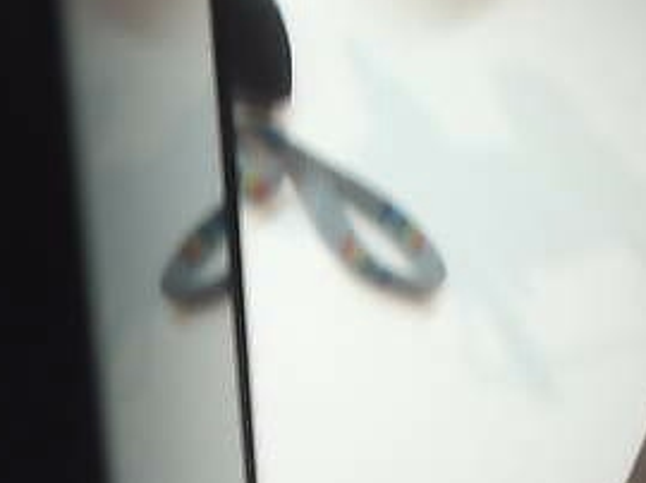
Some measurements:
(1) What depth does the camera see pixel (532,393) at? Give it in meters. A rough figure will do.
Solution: 0.50 meters from the camera.
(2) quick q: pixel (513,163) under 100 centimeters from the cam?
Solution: yes
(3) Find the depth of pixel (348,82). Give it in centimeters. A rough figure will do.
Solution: Roughly 58 centimeters from the viewpoint.
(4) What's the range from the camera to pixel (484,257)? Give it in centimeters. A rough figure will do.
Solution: It's roughly 55 centimeters from the lens.
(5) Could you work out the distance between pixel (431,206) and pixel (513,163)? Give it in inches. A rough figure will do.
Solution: The distance is about 4 inches.
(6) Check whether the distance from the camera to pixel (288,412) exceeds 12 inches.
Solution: yes
